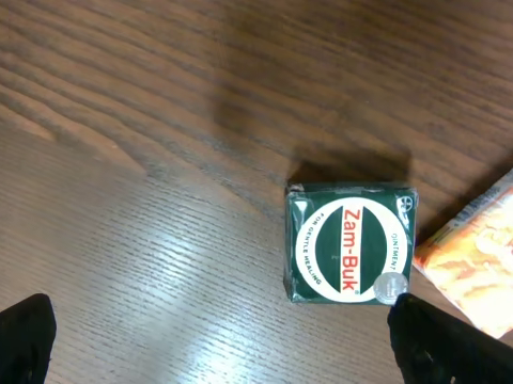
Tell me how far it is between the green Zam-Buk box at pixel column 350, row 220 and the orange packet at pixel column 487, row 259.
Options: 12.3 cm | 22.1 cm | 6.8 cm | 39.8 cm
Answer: 6.8 cm
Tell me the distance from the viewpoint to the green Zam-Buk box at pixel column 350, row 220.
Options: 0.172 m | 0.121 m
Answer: 0.172 m
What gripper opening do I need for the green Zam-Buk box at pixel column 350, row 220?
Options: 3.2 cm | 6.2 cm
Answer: 6.2 cm
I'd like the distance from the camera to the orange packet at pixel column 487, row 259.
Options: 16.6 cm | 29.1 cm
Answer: 16.6 cm
